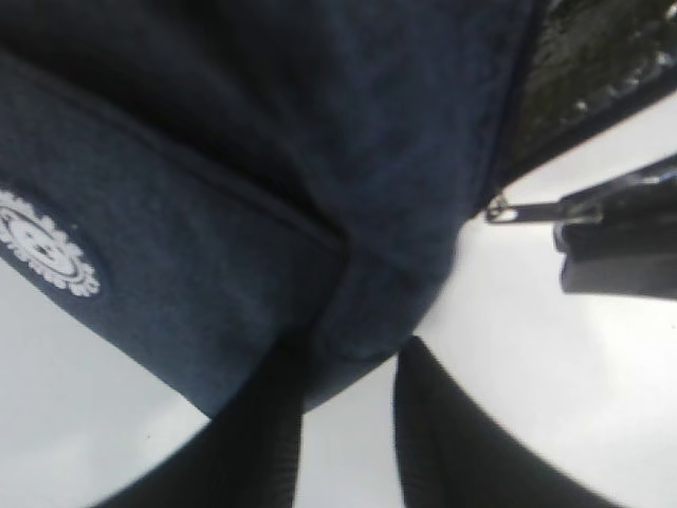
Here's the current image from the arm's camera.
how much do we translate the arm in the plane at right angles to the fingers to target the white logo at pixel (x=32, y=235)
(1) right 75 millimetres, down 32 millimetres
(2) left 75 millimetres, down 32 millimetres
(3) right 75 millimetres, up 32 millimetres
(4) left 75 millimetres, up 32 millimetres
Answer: (4)
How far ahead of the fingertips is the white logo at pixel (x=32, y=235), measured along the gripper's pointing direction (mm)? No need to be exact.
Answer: 15 millimetres
